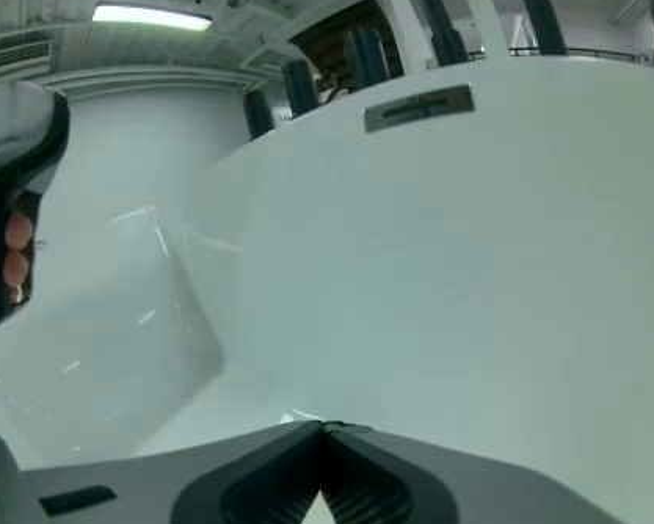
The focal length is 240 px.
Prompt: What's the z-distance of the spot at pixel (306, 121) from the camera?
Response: 11.0 inches

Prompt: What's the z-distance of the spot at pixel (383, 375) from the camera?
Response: 12.3 inches

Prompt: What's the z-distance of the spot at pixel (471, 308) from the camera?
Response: 9.0 inches

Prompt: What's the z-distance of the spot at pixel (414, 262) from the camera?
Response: 10.0 inches

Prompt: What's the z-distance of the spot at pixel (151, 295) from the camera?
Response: 20.7 inches

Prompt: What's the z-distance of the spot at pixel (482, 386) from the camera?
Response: 9.1 inches

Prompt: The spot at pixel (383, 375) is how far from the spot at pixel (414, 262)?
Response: 6.8 inches

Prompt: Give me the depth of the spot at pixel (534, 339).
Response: 7.6 inches

